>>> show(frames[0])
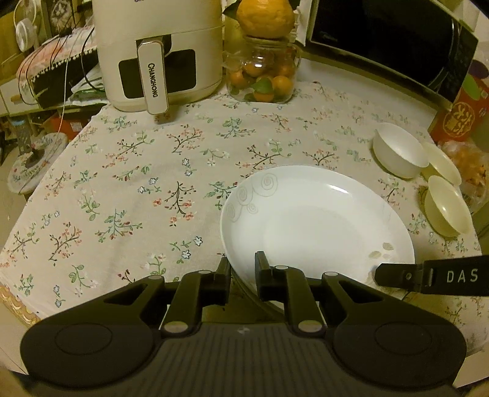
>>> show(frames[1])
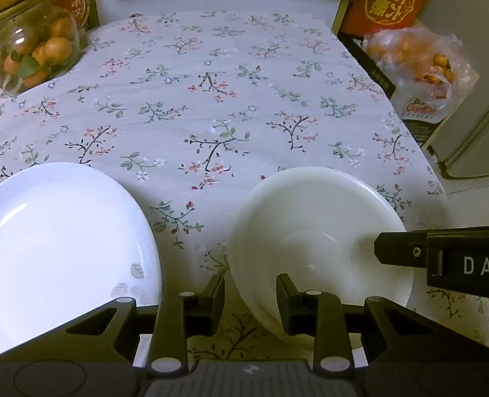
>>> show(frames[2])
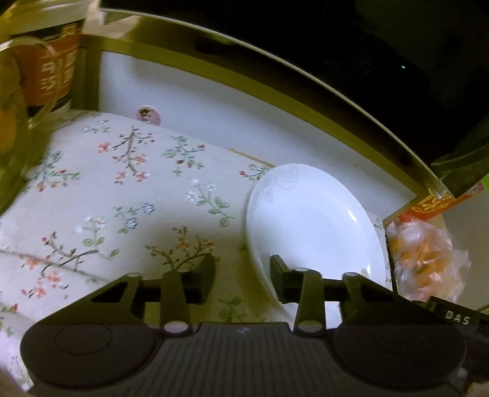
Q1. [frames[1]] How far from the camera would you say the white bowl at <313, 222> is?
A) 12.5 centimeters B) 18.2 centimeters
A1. B

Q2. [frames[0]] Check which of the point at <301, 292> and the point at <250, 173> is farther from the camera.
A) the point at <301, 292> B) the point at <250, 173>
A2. B

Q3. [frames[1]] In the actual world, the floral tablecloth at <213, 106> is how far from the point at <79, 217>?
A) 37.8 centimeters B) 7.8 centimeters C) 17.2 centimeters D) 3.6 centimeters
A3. C

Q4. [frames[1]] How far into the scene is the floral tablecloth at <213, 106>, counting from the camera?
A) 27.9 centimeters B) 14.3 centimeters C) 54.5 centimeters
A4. A

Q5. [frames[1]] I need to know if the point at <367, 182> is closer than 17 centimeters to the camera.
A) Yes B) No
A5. B

